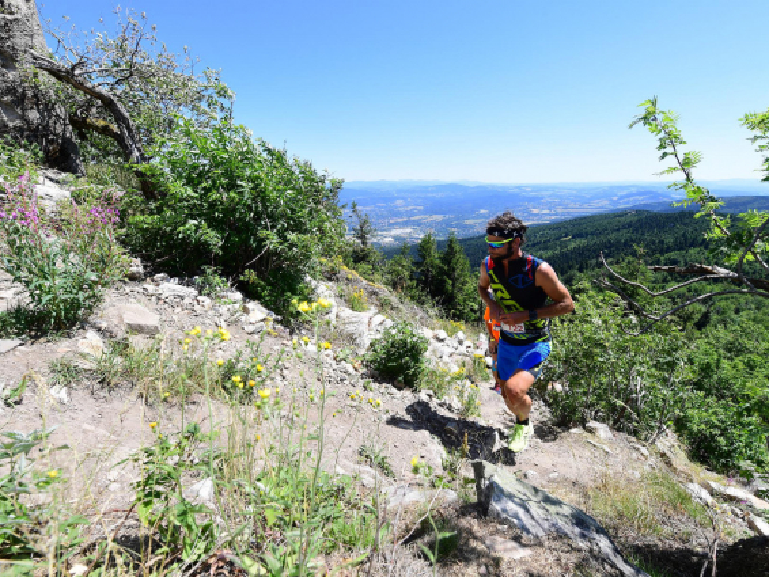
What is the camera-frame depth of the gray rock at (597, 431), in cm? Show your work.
Edges: (586, 423), (613, 438)
Physical size parallel to the image plane: about 39.1 cm
Size in pixels = sqrt((613 - 586)^2 + (438 - 423)^2) = 31 px
Focal length: about 370 px
Distance = focal length * physical size / size in pixels = 370 * 39.1 / 31 = 466.7 cm
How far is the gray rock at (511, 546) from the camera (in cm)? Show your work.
Edges: (485, 539), (530, 554)
Physical size parallel to the image plane: about 25.8 cm
Size in pixels = sqrt((530 - 485)^2 + (554 - 539)^2) = 47 px
Distance = focal length * physical size / size in pixels = 370 * 25.8 / 47 = 203.1 cm
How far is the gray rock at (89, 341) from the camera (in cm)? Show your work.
Edges: (79, 339), (104, 350)
Physical size parallel to the image plane: about 22.5 cm
Size in pixels = sqrt((104 - 79)^2 + (350 - 339)^2) = 27 px
Distance = focal length * physical size / size in pixels = 370 * 22.5 / 27 = 308.3 cm
